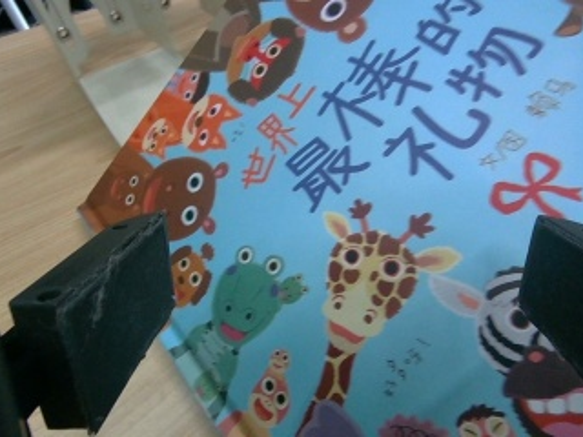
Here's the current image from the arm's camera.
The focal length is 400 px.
the picture book @ (432, 182)/the surface at (110, 152) closer to camera = The picture book @ (432, 182).
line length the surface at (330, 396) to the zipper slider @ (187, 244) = Zipper slider not visible.
3D distance between the surface at (399, 212) and the surface at (492, 350) = 55 mm.
